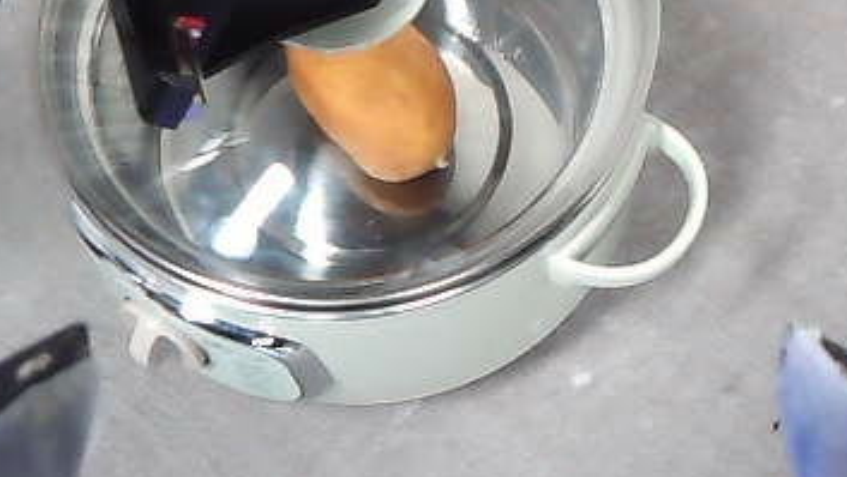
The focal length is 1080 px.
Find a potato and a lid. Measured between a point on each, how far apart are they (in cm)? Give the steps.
Potato: pixel (382, 99), depth ≈ 44.1 cm
Lid: pixel (238, 200), depth ≈ 50.7 cm
Difference across the image ≈ 8.4 cm
Depth difference = 50.7 − 44.1 = 6.6 cm
Total distance = √(difference across the image² + depth difference²) = √(8.4² + 6.6²) = 10.7 cm
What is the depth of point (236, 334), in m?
0.396
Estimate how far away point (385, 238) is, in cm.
49.4
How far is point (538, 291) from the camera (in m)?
0.411
